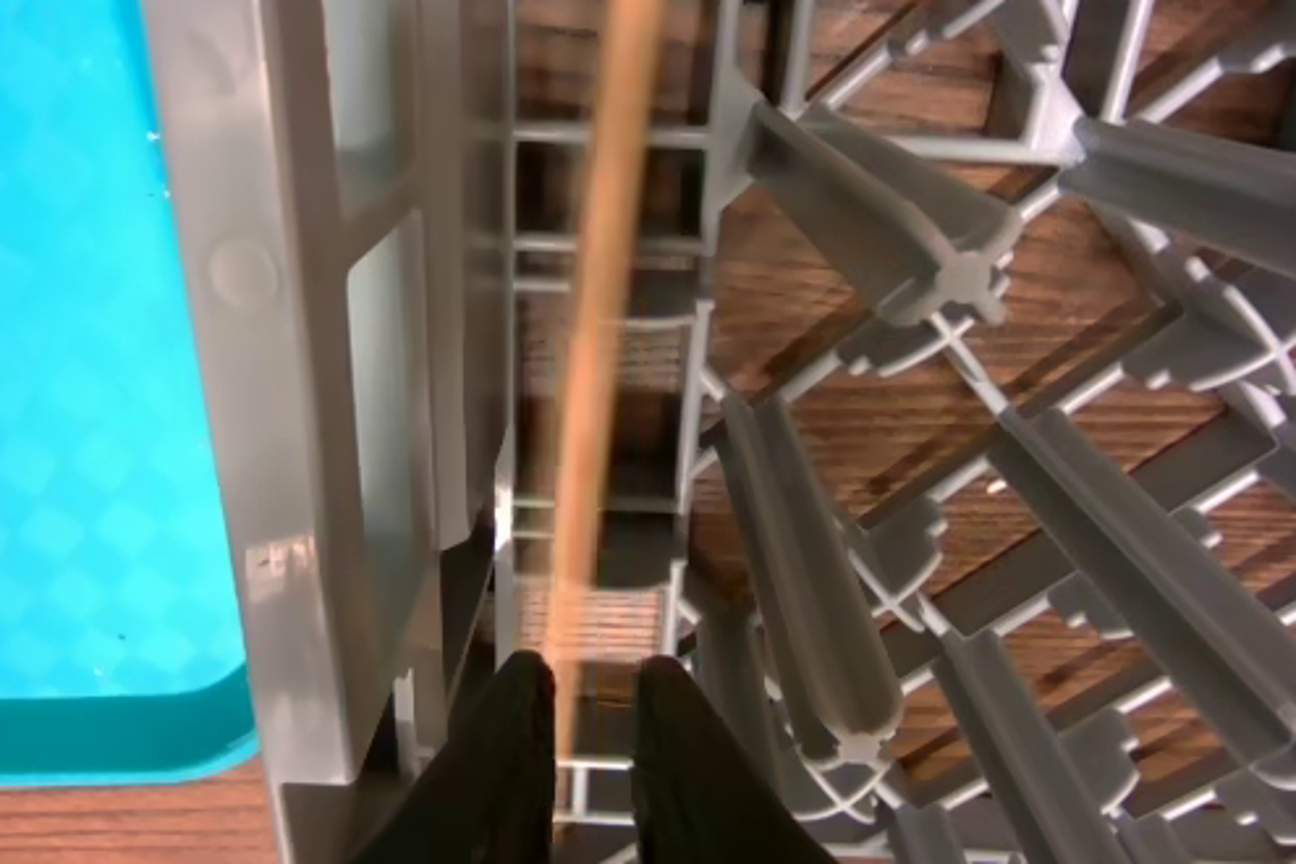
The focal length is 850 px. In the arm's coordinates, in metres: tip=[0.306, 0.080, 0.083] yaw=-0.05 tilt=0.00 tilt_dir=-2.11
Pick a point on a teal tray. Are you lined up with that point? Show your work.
Teal tray: pixel (1, 598)
Going straight down, the gripper lands at: (591, 409)
Error right in the picture ≈ -0.142 m
Error up in the picture ≈ -0.060 m
Picture right, in the arm's axes = (cos(yaw), sin(yaw)) = (cos(-0.05), sin(-0.05)) = (0.999, -0.050)
Picture up, in the arm's axes = (-sin(yaw), cos(yaw)) = (0.050, 0.999)
Move = error right · picture right + error up · picture up = -0.142 · (0.999, -0.050) + (-0.060) · (0.050, 0.999) = (-0.145, -0.053) m
Goal = tip + move = (0.306, 0.080) + (-0.145, -0.053) = (0.161, 0.027) m
Length of the move = √((-0.145)² + (-0.053)²) = 0.154 m
Lined up (within 0.02 m)? 0.154 ≥ 0.02, so no
